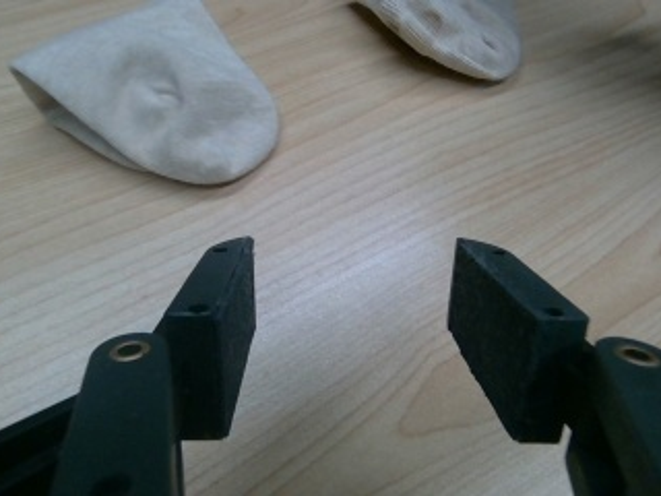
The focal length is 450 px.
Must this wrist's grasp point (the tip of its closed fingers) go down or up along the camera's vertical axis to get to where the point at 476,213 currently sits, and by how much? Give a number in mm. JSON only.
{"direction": "up", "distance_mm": 21}

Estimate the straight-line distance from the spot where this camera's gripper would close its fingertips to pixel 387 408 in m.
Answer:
0.05

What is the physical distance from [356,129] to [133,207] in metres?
0.10

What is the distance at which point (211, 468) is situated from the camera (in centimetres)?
12.4

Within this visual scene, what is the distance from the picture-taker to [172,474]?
0.154ft

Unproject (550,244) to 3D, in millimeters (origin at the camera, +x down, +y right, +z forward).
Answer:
(-1, 85, 178)

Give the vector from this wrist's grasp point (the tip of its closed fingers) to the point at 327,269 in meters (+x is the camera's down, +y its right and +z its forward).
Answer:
(0.000, -0.006, 0.049)

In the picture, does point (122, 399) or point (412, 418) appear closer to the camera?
point (122, 399)

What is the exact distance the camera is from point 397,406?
0.14 meters

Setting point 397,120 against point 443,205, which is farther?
point 397,120

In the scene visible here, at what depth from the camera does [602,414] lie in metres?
0.06

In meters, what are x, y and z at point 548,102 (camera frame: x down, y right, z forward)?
(-0.072, 0.107, 0.225)

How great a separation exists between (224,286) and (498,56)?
0.21m

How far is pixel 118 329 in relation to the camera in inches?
5.64

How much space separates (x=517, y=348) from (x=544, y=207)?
0.421 ft

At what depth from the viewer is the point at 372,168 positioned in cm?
19.1

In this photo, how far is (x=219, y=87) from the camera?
17.7 cm

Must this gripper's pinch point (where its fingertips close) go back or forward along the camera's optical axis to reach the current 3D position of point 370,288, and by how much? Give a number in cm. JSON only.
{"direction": "forward", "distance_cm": 4.6}

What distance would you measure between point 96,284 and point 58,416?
9.7 cm

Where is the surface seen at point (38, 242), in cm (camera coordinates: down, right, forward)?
(-0.2, -10.6, 15.7)

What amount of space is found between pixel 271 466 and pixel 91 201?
0.12 m

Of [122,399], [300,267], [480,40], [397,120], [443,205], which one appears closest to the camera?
[122,399]

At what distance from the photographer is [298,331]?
14.9 cm

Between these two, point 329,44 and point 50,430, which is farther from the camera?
point 329,44

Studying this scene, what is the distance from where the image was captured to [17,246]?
15.6cm

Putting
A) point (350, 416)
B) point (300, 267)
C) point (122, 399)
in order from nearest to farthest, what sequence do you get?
point (122, 399) → point (350, 416) → point (300, 267)

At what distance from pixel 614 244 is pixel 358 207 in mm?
102
